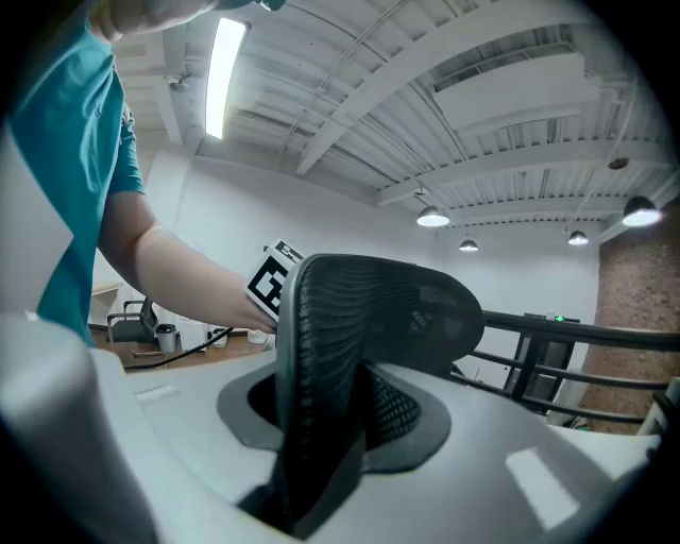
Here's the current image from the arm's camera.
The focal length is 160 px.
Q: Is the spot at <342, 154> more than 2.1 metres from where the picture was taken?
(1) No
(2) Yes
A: (2)
